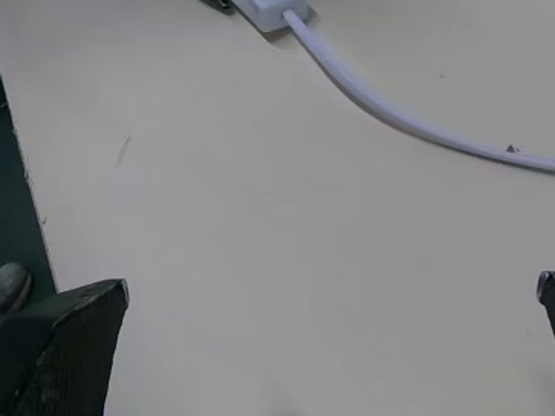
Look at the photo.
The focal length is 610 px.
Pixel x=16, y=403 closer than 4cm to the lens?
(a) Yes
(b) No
b
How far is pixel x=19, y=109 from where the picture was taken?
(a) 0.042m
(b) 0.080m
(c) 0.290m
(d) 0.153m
c
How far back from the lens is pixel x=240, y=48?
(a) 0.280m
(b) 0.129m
a
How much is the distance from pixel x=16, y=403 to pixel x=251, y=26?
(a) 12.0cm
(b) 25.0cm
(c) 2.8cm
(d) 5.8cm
b
